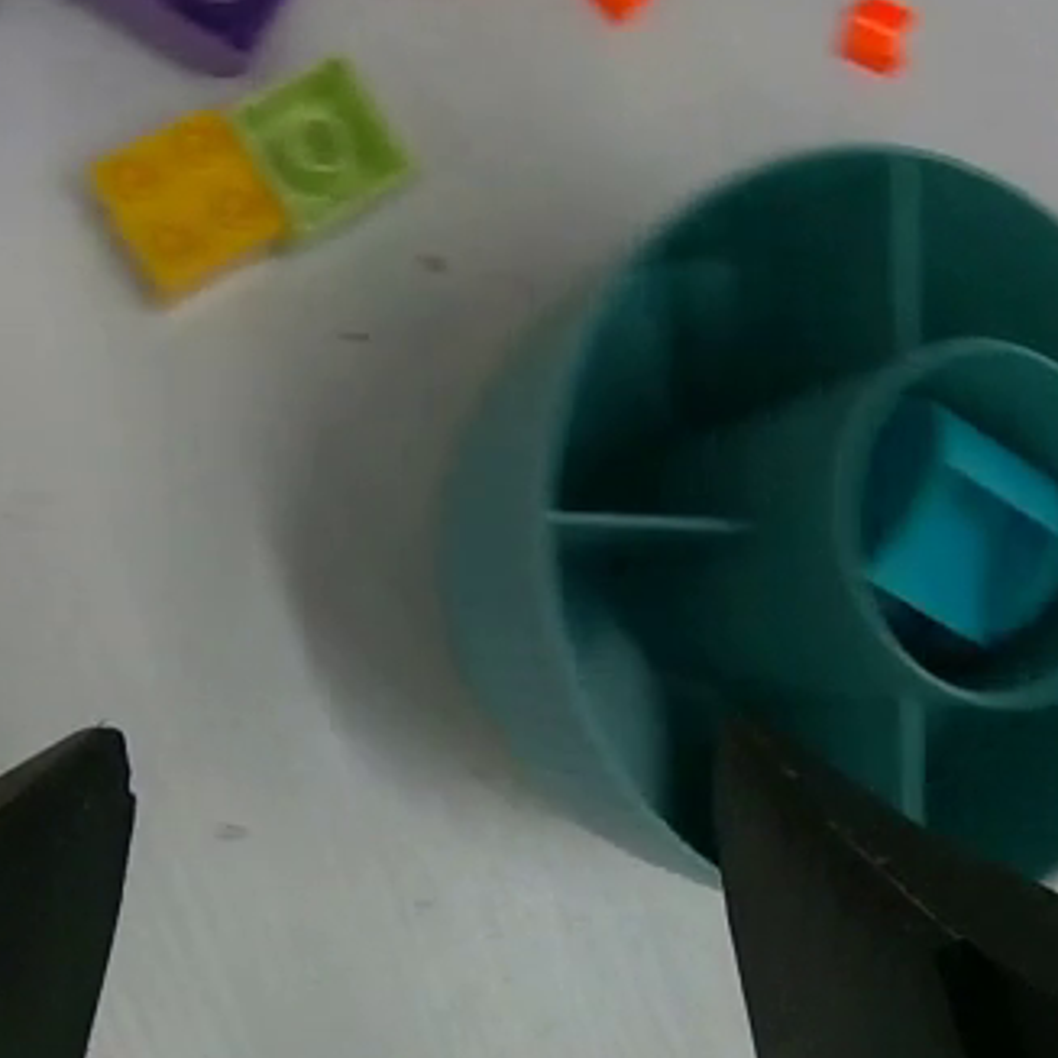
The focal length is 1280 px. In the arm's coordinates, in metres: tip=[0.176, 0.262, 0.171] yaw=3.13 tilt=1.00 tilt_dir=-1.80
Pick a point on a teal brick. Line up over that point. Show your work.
Teal brick: pixel (959, 529)
Spot straight below the gripper: (233, 730)
Gap right in the picture: about 0.112 m
Gap up in the picture: about 0.035 m
Picture right, in the arm's axes = (cos(yaw), sin(yaw)) = (cos(3.13), sin(3.13)) = (-1.000, 0.012)
Picture up, in the arm's axes = (-sin(yaw), cos(yaw)) = (-0.012, -1.000)
Move = gap right * picture right + gap up * picture up = 0.112 * (-1.000, 0.012) + 0.035 * (-0.012, -1.000) = (-0.112, -0.034) m
Target = tip + move = (0.176, 0.262) + (-0.112, -0.034) = (0.064, 0.228) m
Length of the move = sqrt((-0.112)^2 + (-0.034)^2) = 0.117 m
Already lined up (within 0.02 m)? 0.117 >= 0.02, so no
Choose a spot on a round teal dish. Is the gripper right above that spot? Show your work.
Round teal dish: pixel (849, 496)
Spot straight below the gripper: (233, 730)
Gap right in the picture: about 0.082 m
Gap up in the picture: about 0.039 m
Picture right, in the arm's axes = (cos(yaw), sin(yaw)) = (cos(3.13), sin(3.13)) = (-1.000, 0.012)
Picture up, in the arm's axes = (-sin(yaw), cos(yaw)) = (-0.012, -1.000)
Move = gap right * picture right + gap up * picture up = 0.082 * (-1.000, 0.012) + 0.039 * (-0.012, -1.000) = (-0.082, -0.038) m
Target = tip + move = (0.176, 0.262) + (-0.082, -0.038) = (0.094, 0.224) m
Length of the move = sqrt((-0.082)^2 + (-0.038)^2) = 0.090 m
Lined up (within 0.02 m)? 0.090 >= 0.02, so no
